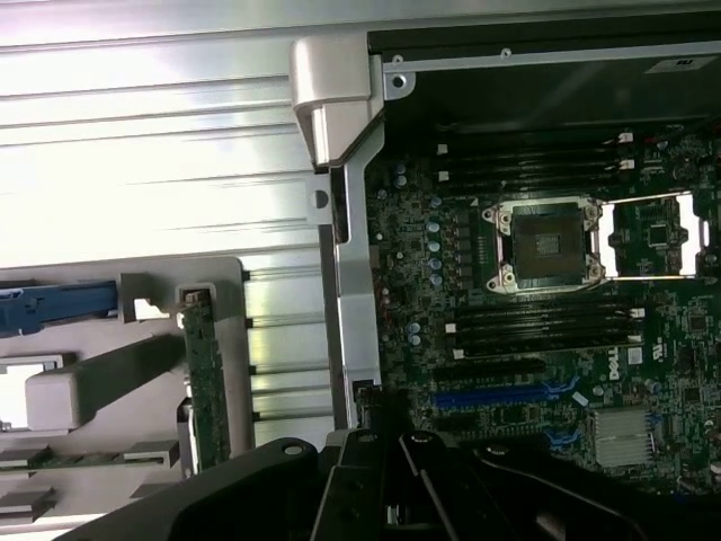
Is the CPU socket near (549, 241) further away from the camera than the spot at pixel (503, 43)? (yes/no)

Yes

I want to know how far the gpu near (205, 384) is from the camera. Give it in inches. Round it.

Somewhere near 12 inches.

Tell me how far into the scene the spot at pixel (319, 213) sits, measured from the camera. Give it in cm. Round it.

22 centimeters, roughly.

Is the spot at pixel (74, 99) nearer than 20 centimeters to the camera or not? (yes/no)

No

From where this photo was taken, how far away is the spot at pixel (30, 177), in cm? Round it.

Close to 37 centimeters.

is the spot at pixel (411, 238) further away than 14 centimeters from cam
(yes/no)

Yes

